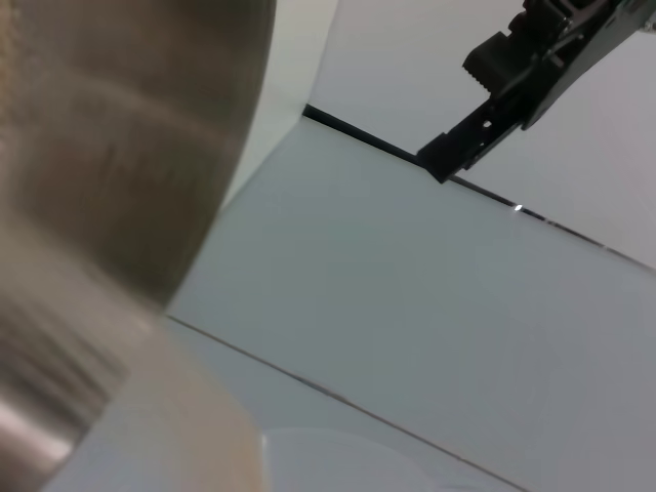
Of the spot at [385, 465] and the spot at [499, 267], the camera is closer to the spot at [385, 465].
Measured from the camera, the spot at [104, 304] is 10 inches away.
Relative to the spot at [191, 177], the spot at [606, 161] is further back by 19 inches.
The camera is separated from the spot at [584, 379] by 25 inches.
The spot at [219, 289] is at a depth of 23 inches.
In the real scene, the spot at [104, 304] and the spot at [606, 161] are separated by 26 inches, point to point.
